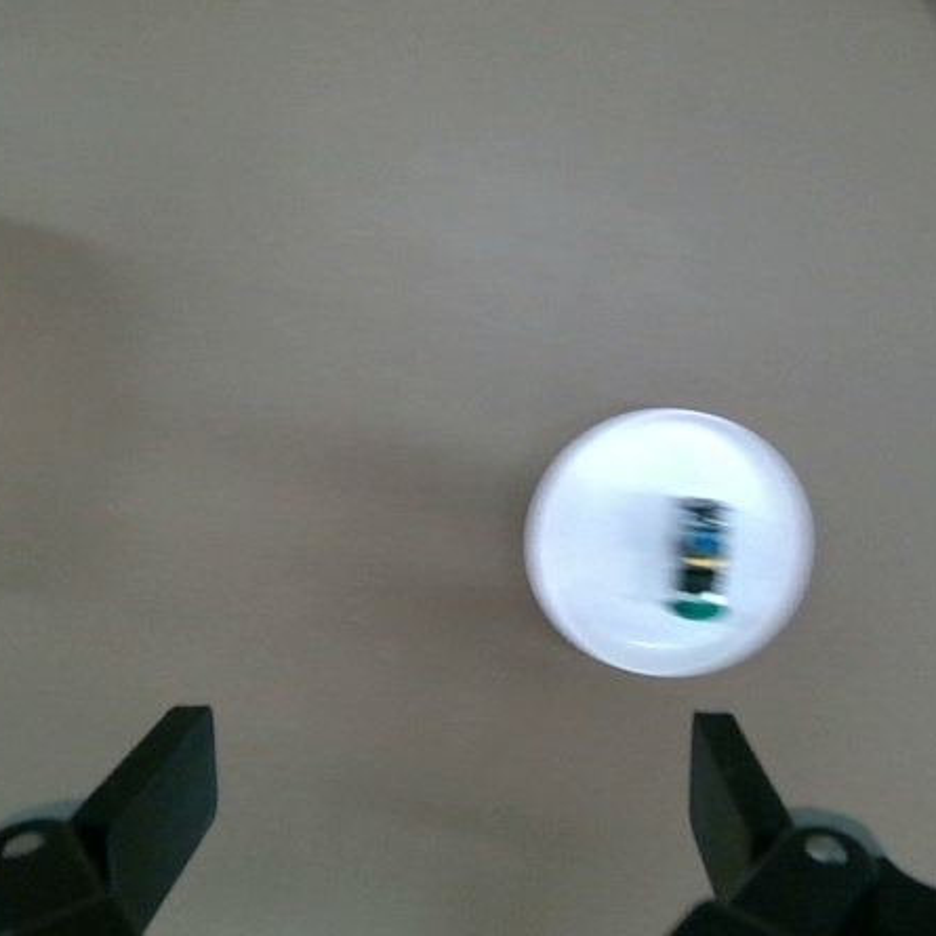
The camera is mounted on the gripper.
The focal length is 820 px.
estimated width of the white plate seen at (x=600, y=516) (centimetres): 19.7
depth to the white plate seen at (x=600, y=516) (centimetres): 55.9
